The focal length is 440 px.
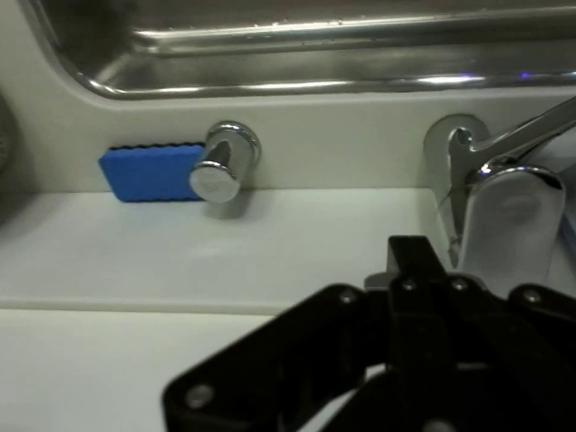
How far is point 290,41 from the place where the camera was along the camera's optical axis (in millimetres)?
463

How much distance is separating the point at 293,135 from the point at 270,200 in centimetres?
7.0

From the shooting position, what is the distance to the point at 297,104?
1.303 feet

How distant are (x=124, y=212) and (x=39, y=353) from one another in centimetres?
16.2

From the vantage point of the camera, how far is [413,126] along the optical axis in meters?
0.39

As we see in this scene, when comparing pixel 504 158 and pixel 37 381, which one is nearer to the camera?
pixel 504 158

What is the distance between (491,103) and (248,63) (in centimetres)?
23.7

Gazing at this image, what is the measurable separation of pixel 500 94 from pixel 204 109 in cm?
26.3

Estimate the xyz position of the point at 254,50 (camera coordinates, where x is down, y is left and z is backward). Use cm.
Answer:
(-17.5, 3.5, -47.0)

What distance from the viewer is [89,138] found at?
458 mm

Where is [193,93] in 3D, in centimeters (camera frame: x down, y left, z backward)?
(-11.5, 8.8, -42.4)

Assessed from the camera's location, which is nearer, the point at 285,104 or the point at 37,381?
the point at 37,381

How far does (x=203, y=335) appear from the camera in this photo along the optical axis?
0.33m

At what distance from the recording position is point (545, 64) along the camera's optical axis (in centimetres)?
37.4

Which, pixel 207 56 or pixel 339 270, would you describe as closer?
pixel 339 270

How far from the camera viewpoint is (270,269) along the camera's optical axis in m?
0.37

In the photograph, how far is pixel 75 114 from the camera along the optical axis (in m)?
0.44

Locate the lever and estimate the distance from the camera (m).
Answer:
(512, 225), 0.253 m
